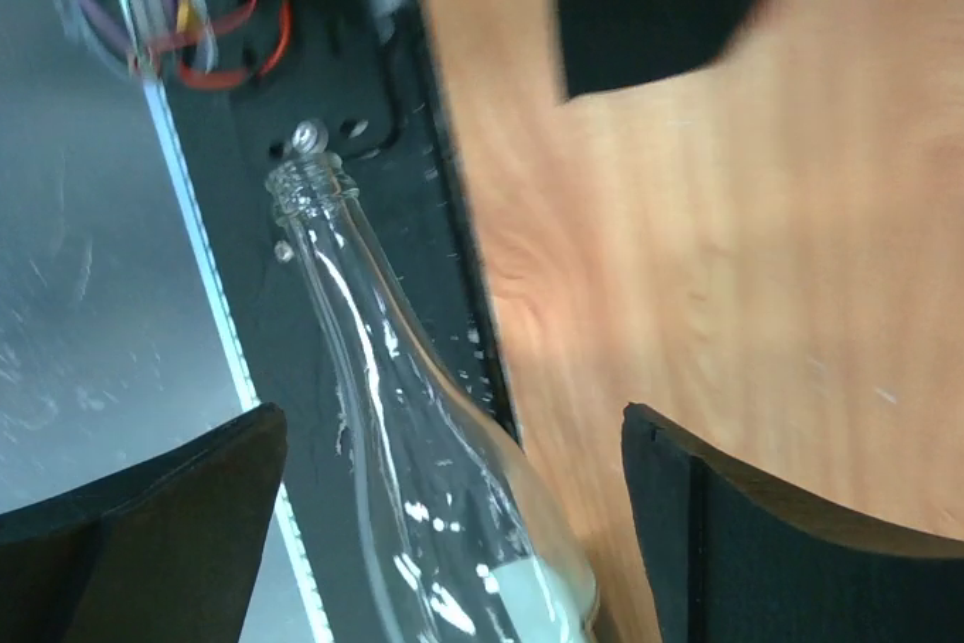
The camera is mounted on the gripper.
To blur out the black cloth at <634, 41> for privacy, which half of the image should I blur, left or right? Right
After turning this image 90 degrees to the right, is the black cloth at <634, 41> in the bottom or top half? Bottom
